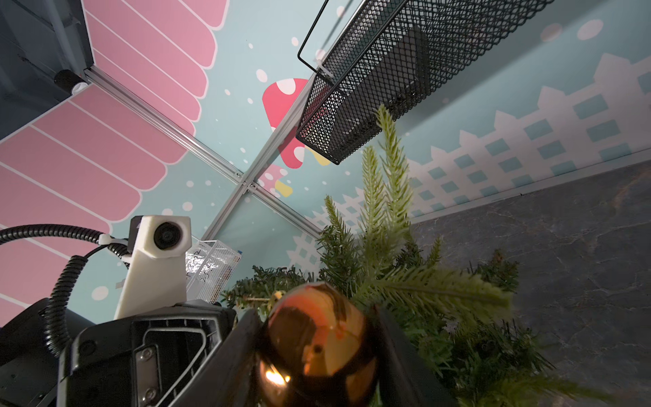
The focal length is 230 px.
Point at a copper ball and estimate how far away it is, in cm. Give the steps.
Location: (315, 356)
Edges: (258, 344), (372, 344)
Apparent size = 372 - 258 = 114 px
Physical size ≈ 3.8 cm
Distance from the camera = focal length · physical size / apparent size = 230 · 3.8 / 114 = 7.7 cm
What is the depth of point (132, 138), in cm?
71.0
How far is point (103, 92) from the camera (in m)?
0.701
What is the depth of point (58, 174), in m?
0.593
